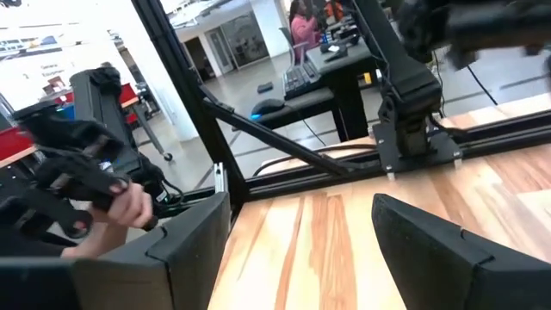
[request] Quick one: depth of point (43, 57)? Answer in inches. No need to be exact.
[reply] 139 in
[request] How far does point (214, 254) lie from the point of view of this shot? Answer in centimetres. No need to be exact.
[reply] 9 cm
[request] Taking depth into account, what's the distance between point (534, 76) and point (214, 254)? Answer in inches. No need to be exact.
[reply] 130 in
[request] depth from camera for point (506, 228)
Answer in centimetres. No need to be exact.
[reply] 34 cm
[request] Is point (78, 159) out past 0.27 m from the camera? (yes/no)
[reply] Yes
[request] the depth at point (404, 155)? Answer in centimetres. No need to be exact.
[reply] 51 cm
